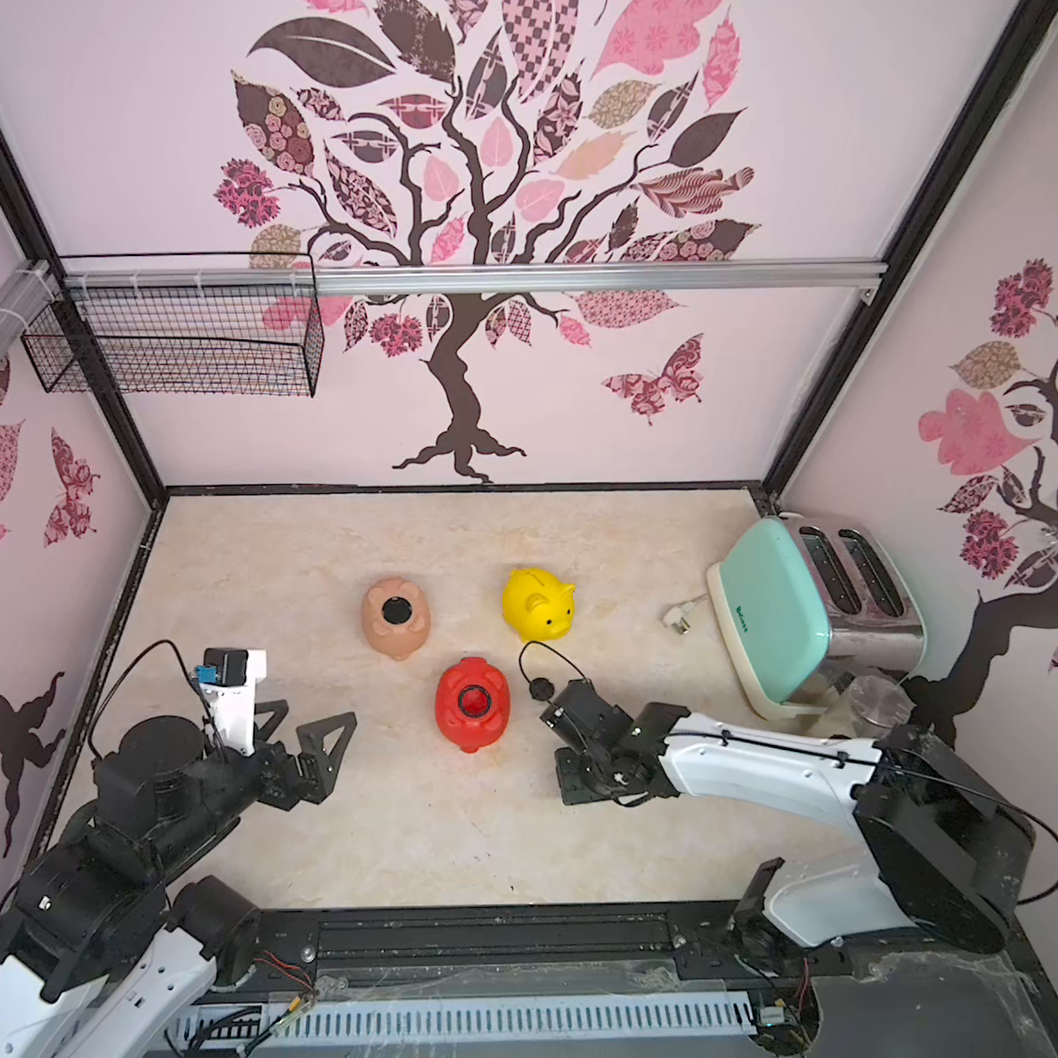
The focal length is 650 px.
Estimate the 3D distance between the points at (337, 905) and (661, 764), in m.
0.445
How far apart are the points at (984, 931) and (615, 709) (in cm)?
33.3
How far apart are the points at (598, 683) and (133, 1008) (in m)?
0.681
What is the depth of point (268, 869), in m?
0.812
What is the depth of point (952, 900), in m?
0.429
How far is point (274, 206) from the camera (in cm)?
88.0
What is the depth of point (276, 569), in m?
1.121
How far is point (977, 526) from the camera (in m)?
0.820
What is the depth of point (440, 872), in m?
0.811
